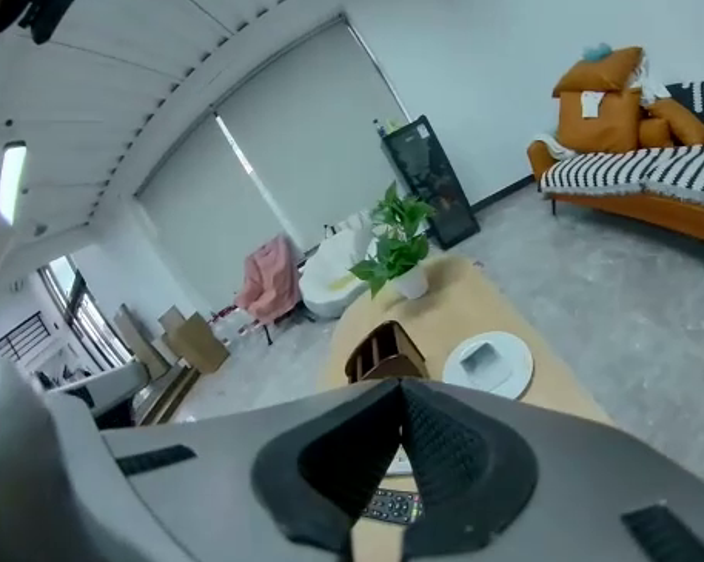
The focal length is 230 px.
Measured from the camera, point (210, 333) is 293 cm away.
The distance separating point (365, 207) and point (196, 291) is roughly 264 cm.
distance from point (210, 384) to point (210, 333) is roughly 66 cm
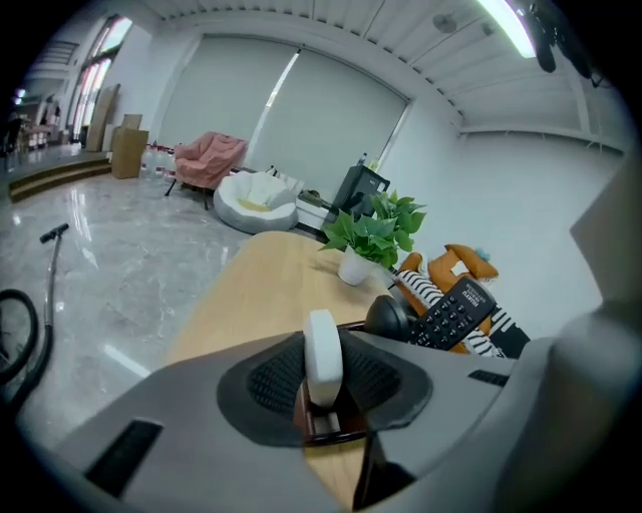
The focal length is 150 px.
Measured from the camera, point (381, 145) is 182 cm away.
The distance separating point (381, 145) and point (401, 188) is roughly 70 cm.
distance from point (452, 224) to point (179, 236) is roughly 296 cm
